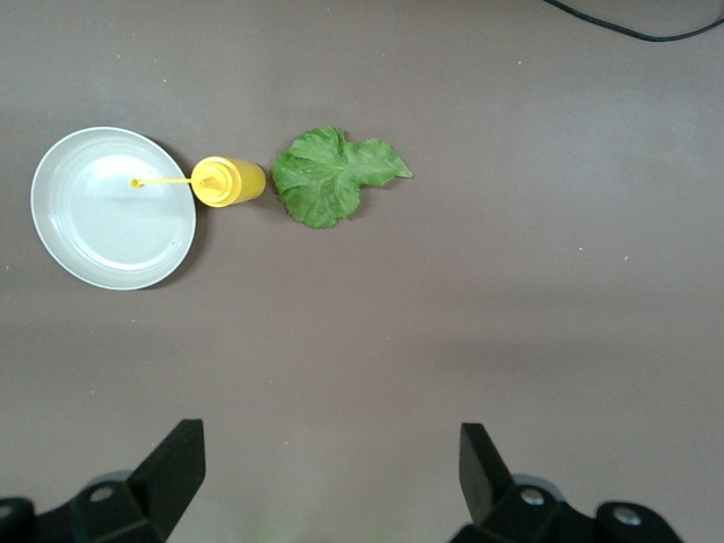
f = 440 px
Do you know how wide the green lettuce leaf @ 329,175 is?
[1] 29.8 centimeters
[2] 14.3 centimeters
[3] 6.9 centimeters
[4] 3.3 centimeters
2
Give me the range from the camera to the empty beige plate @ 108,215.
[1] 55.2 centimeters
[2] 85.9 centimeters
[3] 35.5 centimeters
1
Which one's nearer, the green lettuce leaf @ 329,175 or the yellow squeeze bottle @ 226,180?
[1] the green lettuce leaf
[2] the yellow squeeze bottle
2
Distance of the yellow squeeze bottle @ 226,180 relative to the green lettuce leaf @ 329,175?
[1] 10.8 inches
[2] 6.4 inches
2
